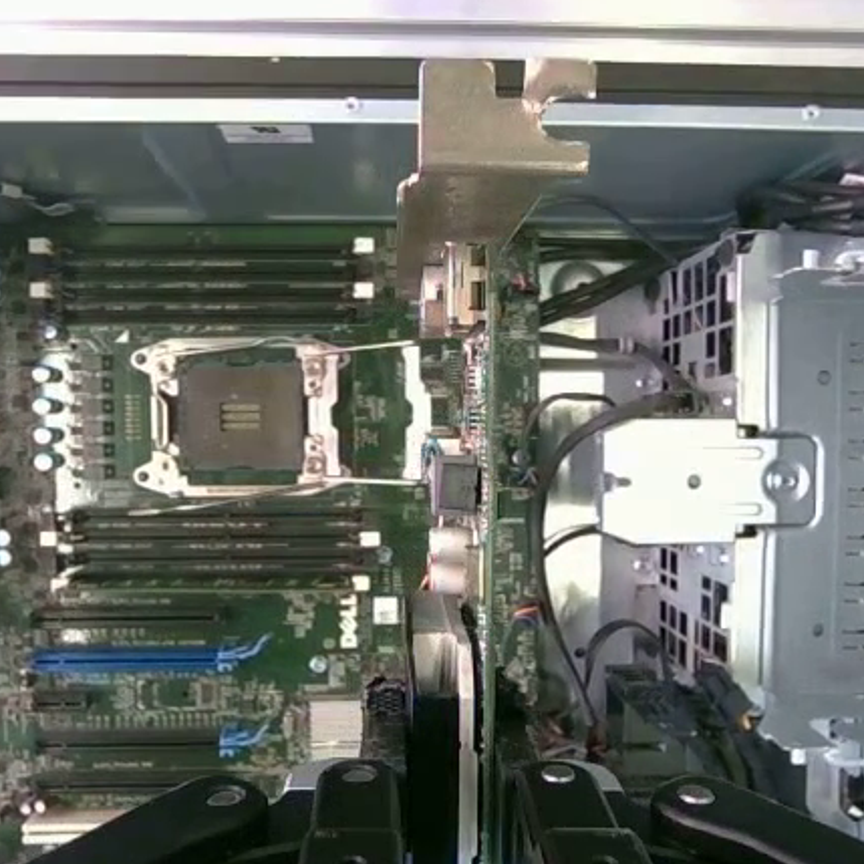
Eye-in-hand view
Would a 3 centimetres slot accommodate the silver metal bracket at pixel (687, 482) widthwise?
Answer: no
How long is the silver metal bracket at pixel (687, 482) at its longest point? A rough figure will do. Write numbers in words.
Answer: eight centimetres
depth of the silver metal bracket at pixel (687, 482)
A rough figure will do. Write numbers in words.
Answer: thirty-one centimetres
